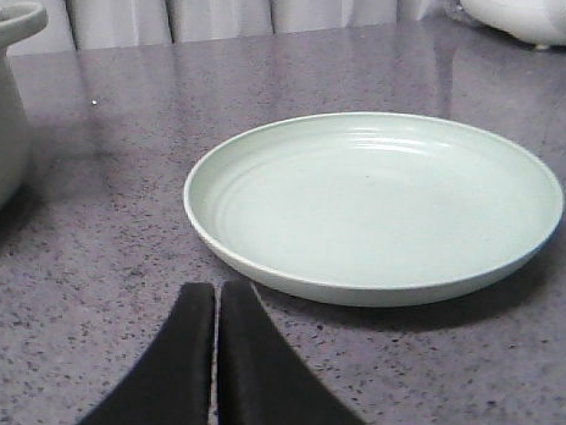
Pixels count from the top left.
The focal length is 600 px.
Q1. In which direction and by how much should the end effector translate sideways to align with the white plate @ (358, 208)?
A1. Right by 8.4 centimeters

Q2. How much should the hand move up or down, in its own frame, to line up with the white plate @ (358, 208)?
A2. Down by 7.2 centimeters

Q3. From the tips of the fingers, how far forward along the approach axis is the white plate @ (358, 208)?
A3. Approx. 21.9 centimeters

